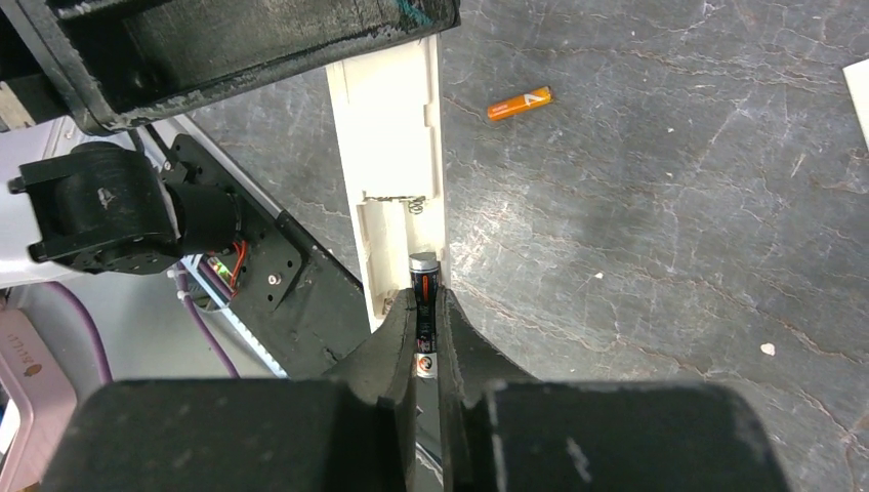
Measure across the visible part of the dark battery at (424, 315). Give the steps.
Real size: about 4.0 cm
Edges: (424, 252), (424, 377)
Apparent size = 377 - 252 = 125 px
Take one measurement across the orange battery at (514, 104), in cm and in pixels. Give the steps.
Real size: about 4.3 cm
Edges: (487, 114), (550, 93)
Apparent size = sqrt((550 - 487)^2 + (114 - 93)^2) = 66 px
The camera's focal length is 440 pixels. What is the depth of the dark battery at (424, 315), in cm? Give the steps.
Distance = focal length * real size / apparent size = 440 * 4.0 / 125 = 14.1 cm
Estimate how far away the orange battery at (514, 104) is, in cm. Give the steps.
Distance = focal length * real size / apparent size = 440 * 4.3 / 66 = 28.7 cm
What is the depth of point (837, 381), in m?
0.236
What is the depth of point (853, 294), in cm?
23.1
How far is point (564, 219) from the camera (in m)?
0.292
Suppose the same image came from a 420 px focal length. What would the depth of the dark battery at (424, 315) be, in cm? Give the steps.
Distance = focal length * real size / apparent size = 420 * 4.0 / 125 = 13.4 cm
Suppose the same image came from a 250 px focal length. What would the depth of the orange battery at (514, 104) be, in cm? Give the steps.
Distance = focal length * real size / apparent size = 250 * 4.3 / 66 = 16.3 cm
